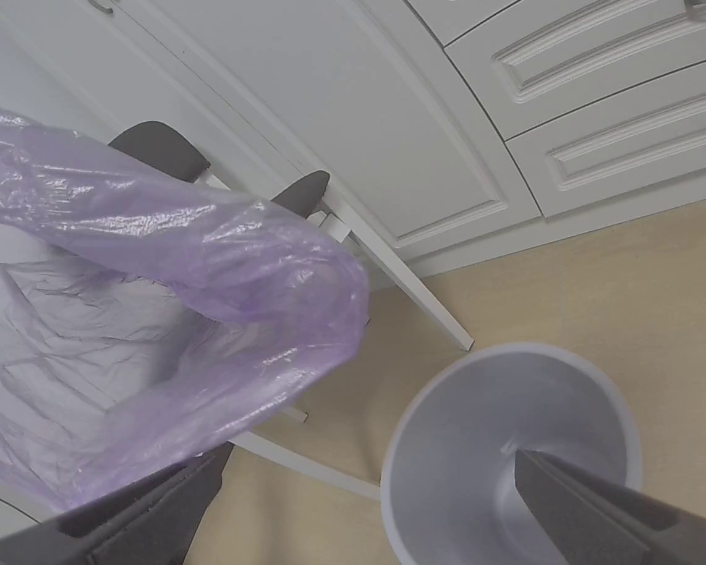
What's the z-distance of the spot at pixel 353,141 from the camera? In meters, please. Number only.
0.601
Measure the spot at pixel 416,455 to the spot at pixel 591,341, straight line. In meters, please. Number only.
0.353
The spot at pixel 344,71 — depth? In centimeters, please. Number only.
49.3
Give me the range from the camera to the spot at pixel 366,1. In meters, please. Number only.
0.390
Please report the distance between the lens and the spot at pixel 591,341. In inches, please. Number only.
17.2
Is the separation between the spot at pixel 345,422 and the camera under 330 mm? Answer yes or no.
No.
